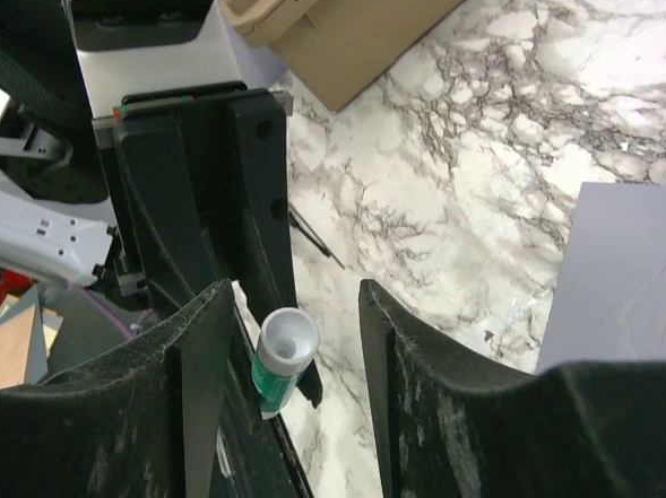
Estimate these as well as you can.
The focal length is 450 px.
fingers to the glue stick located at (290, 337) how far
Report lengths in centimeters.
1.6 cm
